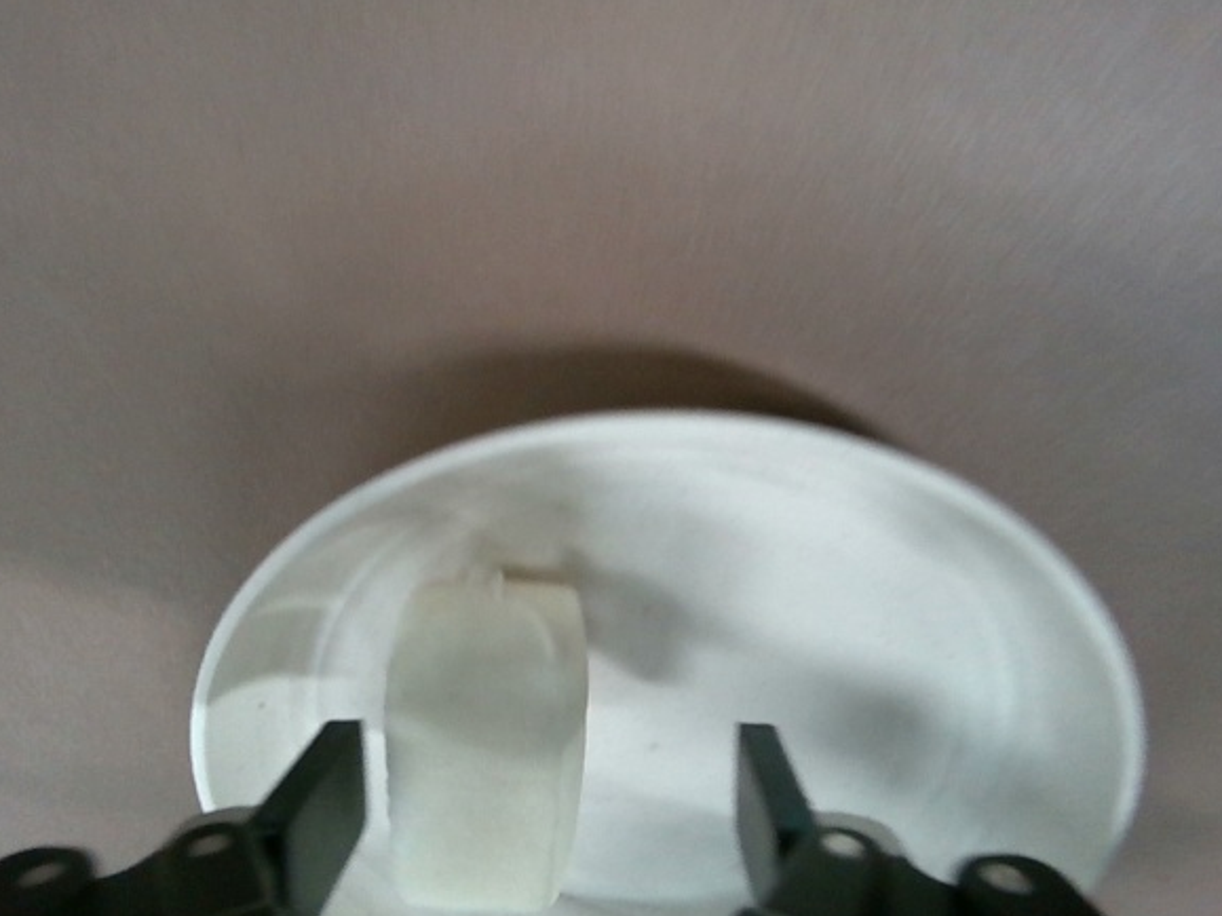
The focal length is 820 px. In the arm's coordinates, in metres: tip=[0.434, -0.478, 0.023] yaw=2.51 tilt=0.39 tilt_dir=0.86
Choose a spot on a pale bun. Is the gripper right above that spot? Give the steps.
Pale bun: pixel (484, 733)
Spot straight below the gripper: (548, 787)
Offset right in the image ~ -0.010 m
Offset up in the image ~ 0.022 m
Image right, in the arm's axes = (cos(yaw), sin(yaw)) = (cos(2.51), sin(2.51)) = (-0.807, 0.590)
Image up, in the arm's axes = (-sin(yaw), cos(yaw)) = (-0.590, -0.807)
Move = offset right * image right + offset up * image up = -0.010 * (-0.807, 0.590) + 0.022 * (-0.590, -0.807) = (-0.005, -0.024) m
Goal = tip + move = (0.434, -0.478) + (-0.005, -0.024) = (0.429, -0.502) m
Length of the move = sqrt((-0.005)**2 + (-0.024)**2) = 0.025 m
Lined up (within 0.02 m)? 0.025 >= 0.02, so no
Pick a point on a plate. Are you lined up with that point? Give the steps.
Plate: pixel (868, 617)
Spot straight below the gripper: (548, 787)
Offset right in the image ~ 0.068 m
Offset up in the image ~ 0.024 m
Image right, in the arm's axes = (cos(yaw), sin(yaw)) = (cos(2.51), sin(2.51)) = (-0.807, 0.590)
Image up, in the arm's axes = (-sin(yaw), cos(yaw)) = (-0.590, -0.807)
Move = offset right * image right + offset up * image up = 0.068 * (-0.807, 0.590) + 0.024 * (-0.590, -0.807) = (-0.069, 0.021) m
Goal = tip + move = (0.434, -0.478) + (-0.069, 0.021) = (0.365, -0.457) m
Length of the move = sqrt((-0.069)**2 + 0.021**2) = 0.072 m
Lined up (within 0.02 m)? 0.072 >= 0.02, so no
